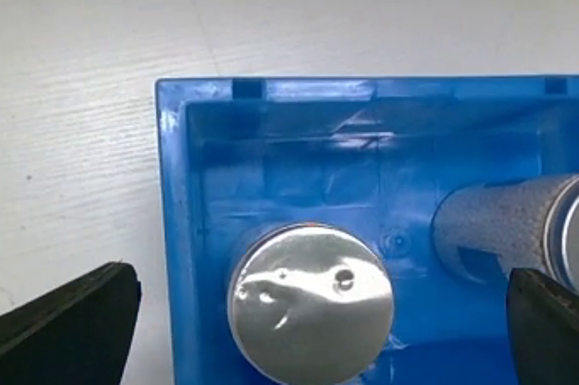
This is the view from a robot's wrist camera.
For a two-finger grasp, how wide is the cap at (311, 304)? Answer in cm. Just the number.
5.9
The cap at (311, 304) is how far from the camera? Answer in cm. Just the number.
23.2
